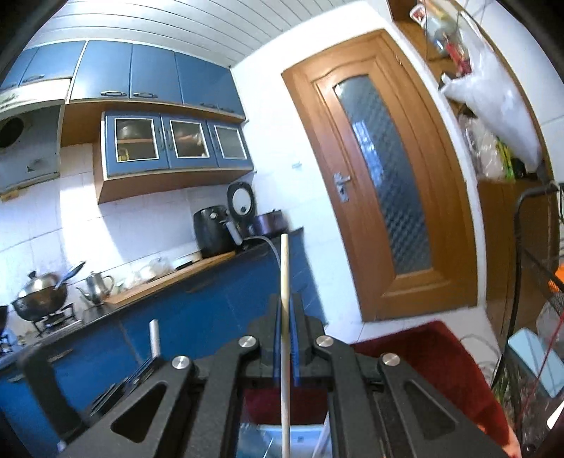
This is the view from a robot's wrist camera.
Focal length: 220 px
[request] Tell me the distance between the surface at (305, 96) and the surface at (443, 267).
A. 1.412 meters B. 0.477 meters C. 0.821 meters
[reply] A. 1.412 meters
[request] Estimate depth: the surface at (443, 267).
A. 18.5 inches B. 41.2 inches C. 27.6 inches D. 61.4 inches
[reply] B. 41.2 inches
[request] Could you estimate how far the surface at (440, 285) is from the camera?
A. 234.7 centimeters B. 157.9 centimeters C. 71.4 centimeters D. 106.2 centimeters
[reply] D. 106.2 centimeters
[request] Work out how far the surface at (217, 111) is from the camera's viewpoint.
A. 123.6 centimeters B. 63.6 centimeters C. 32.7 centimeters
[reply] A. 123.6 centimeters
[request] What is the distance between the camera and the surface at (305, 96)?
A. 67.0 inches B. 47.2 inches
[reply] B. 47.2 inches
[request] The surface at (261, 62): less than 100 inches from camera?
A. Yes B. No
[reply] A. Yes
